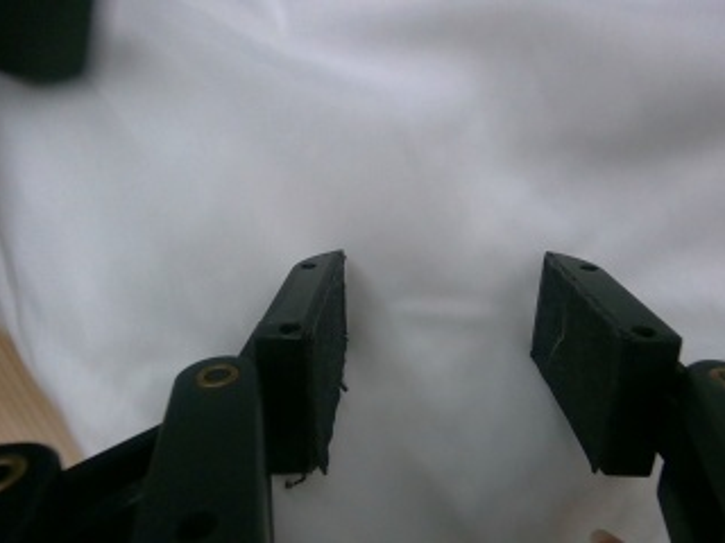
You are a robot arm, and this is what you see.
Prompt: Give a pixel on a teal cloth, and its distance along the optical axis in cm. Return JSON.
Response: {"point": null, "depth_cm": null}

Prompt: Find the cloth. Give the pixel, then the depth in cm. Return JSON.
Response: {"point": [481, 136], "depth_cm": 15.3}

